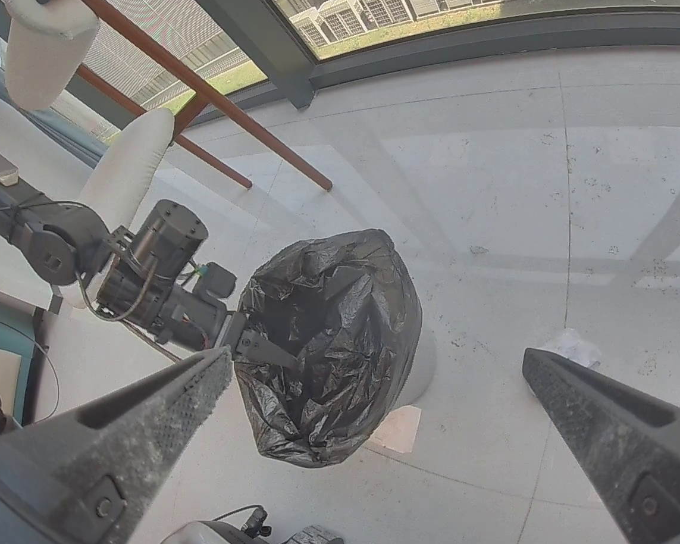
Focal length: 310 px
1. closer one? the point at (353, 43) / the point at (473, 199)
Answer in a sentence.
Of the point at (353, 43) and the point at (473, 199), the one in front from the camera's view is the point at (473, 199).
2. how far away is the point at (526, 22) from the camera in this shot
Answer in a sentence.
Looking through the camera, the point at (526, 22) is about 50.4 cm away.
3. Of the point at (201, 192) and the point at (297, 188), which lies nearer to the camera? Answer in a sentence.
Of the point at (201, 192) and the point at (297, 188), the camera is closer to the point at (297, 188).
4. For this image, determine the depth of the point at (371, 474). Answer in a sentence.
The depth of the point at (371, 474) is 52.9 cm.
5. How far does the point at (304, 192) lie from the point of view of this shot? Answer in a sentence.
Measured from the camera, the point at (304, 192) is 81.8 cm away.
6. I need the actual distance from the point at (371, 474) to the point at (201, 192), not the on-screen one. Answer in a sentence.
The direct distance between the point at (371, 474) and the point at (201, 192) works out to 109.8 cm.
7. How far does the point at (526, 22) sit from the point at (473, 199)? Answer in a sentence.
The distance of the point at (473, 199) from the point at (526, 22) is about 49.5 cm.
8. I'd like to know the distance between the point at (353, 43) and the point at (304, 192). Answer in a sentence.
A string stretched from the point at (353, 43) to the point at (304, 192) would measure 50.3 cm.
